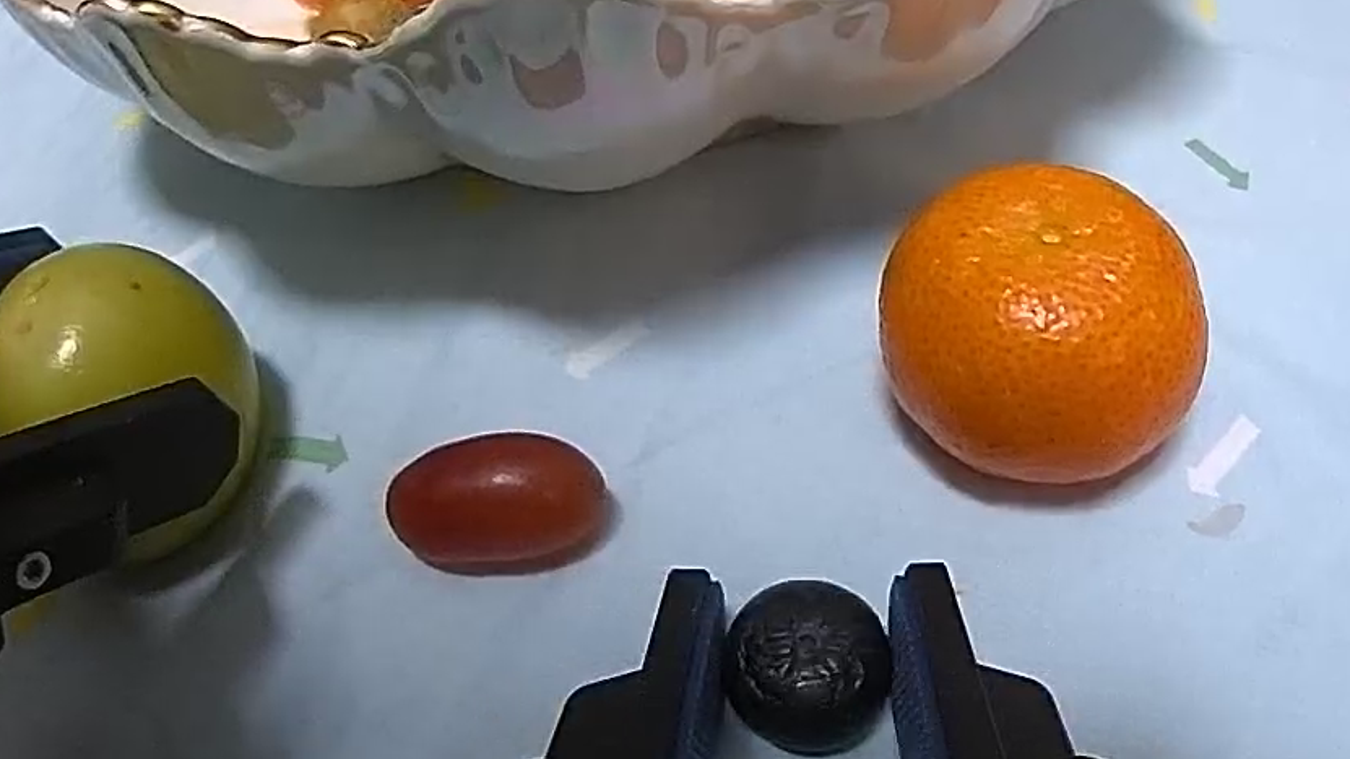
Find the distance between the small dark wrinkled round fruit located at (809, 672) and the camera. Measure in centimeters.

It's about 11.2cm away.

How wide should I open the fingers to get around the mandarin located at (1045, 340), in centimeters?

That'd be about 4.3cm.

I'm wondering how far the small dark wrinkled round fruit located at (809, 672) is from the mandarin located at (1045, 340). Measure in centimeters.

Approximately 4.9cm.

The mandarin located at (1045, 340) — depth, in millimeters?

About 120mm from the camera.

